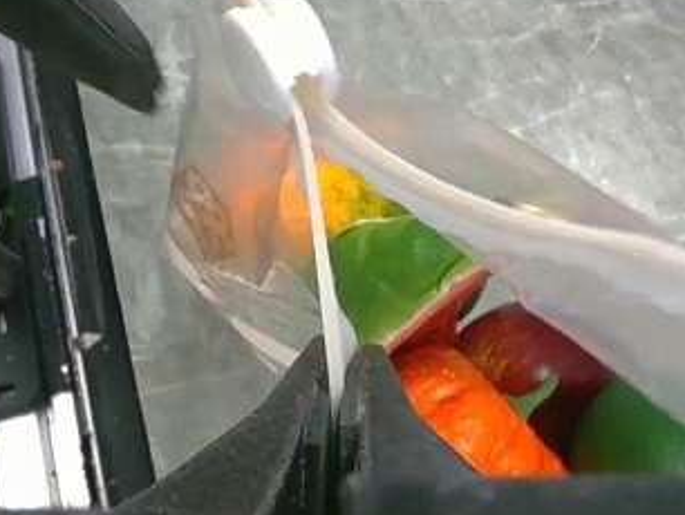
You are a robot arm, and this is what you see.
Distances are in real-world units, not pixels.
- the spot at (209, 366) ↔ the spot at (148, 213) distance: 0.08 meters
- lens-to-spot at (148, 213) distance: 0.44 meters
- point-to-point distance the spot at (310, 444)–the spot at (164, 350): 0.33 meters
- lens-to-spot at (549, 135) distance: 0.43 meters
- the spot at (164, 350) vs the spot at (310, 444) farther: the spot at (164, 350)
